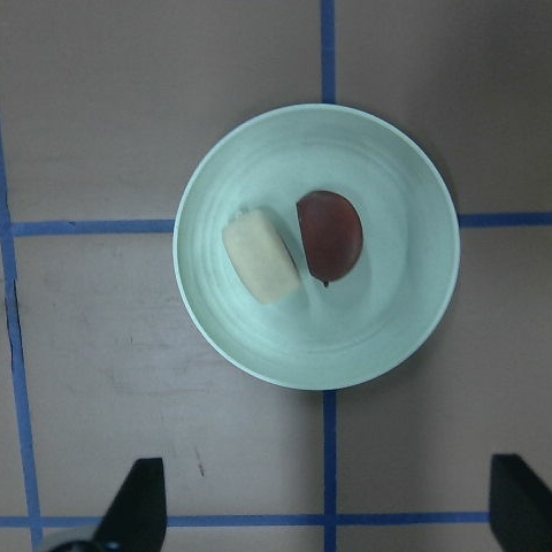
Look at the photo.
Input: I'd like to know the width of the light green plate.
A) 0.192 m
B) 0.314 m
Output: A
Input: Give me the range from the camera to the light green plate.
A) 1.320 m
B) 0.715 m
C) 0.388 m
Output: C
